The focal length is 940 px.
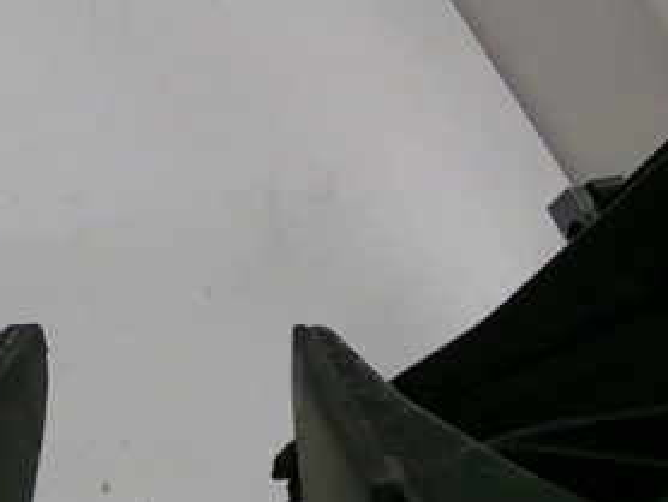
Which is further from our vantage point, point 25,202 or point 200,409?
point 200,409

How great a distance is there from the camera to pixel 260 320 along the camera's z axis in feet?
1.78

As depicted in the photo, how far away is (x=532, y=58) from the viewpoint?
2.793ft

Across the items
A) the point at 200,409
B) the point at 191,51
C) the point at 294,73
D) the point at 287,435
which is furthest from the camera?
the point at 294,73

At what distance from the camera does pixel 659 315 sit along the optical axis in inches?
5.98

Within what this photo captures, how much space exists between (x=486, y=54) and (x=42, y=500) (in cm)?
60.1

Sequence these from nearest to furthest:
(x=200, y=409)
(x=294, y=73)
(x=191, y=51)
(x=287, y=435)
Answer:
1. (x=200, y=409)
2. (x=287, y=435)
3. (x=191, y=51)
4. (x=294, y=73)

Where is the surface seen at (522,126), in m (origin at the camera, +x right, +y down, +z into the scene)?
(0.164, -0.111, 0.863)

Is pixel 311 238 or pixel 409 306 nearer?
pixel 311 238

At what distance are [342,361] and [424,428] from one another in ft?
0.08

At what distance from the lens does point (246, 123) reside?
590mm

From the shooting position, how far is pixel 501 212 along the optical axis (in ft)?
2.58

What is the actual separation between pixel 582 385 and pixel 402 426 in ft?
0.20

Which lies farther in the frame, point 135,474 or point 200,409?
point 200,409

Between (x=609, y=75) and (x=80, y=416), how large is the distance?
1.894ft

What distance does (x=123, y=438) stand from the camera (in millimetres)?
448

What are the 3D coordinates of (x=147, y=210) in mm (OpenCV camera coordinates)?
(-102, -22, 506)

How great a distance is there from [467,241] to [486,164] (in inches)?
3.58

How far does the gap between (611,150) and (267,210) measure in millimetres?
408

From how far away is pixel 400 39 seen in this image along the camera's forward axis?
0.76m

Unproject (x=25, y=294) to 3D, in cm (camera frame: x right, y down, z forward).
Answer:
(-14.6, 2.1, 43.2)

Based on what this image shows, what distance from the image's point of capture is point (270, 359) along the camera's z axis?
0.54m

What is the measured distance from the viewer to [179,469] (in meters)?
0.47
